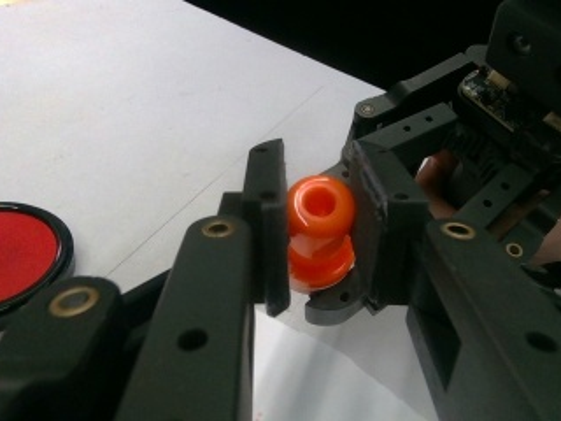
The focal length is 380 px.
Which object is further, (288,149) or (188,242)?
(288,149)

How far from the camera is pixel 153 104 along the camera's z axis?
1.046 ft

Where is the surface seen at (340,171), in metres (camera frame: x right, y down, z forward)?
(0.023, -0.015, 0.141)

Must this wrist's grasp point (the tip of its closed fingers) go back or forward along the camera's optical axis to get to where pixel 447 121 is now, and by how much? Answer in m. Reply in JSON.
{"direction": "forward", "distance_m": 0.035}

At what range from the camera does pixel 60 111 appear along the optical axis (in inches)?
11.11

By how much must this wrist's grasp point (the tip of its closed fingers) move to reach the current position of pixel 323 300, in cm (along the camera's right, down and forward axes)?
(0.6, 3.3, 1.3)

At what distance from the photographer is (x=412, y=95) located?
15.0 centimetres

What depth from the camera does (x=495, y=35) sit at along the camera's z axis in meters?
0.122

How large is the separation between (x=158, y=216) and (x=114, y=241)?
0.030 m

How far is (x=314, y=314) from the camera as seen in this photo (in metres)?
0.122

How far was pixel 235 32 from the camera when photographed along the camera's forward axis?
0.475 metres

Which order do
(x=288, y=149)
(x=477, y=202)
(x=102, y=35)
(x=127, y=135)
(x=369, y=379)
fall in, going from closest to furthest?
1. (x=477, y=202)
2. (x=369, y=379)
3. (x=127, y=135)
4. (x=288, y=149)
5. (x=102, y=35)

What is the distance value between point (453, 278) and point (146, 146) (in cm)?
25.7

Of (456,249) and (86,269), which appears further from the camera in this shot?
(86,269)

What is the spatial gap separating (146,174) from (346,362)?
0.565 ft

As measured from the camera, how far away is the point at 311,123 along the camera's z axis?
0.360 m

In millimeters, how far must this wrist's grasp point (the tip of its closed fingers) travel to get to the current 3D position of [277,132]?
236

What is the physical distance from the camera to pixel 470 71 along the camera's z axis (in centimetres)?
15.5

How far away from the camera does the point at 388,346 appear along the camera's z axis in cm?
20.7

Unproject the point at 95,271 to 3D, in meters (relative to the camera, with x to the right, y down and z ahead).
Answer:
(-0.094, 0.031, 0.197)

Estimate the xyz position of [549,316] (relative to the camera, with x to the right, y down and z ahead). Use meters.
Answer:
(0.038, 0.015, 0.052)

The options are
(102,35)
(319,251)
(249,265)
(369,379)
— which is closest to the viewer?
(249,265)

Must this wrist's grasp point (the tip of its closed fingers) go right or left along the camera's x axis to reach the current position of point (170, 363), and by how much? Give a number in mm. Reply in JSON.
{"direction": "left", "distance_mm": 21}

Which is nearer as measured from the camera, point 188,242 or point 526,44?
point 188,242

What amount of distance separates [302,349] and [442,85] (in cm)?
14.0

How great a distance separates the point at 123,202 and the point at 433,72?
7.30 inches

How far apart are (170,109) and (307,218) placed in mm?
257
